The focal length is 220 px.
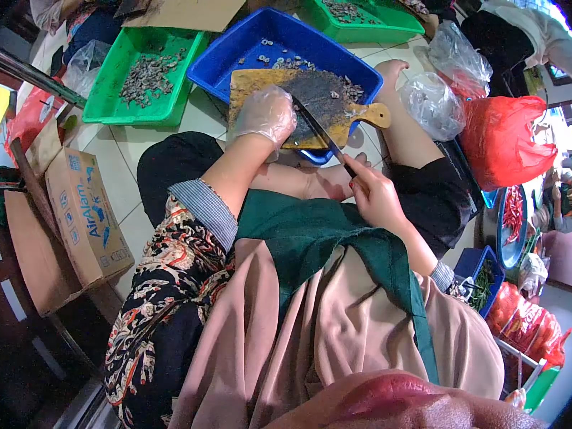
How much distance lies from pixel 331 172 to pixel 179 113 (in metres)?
0.421

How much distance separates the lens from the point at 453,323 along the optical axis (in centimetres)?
15.4

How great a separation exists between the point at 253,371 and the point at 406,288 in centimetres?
16.2

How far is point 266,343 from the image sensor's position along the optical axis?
0.459 feet

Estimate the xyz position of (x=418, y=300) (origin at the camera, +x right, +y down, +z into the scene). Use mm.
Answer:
(146, 94, 198)

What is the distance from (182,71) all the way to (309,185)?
15.83 inches

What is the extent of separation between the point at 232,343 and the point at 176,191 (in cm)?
24.8

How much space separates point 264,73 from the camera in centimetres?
39.0

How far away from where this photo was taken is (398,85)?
572 millimetres

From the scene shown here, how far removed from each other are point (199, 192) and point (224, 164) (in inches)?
2.17

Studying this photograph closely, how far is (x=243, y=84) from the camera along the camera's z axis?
0.389 metres

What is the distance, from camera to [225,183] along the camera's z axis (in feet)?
1.012

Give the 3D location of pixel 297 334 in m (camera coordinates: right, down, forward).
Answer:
(0.009, 0.096, 0.159)

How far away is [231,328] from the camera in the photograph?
0.138 metres

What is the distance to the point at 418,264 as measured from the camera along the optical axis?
30.2 cm

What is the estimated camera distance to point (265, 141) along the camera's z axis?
321 mm

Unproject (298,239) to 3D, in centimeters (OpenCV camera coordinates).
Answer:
(1.5, 3.1, 26.5)

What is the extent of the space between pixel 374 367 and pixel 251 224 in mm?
306
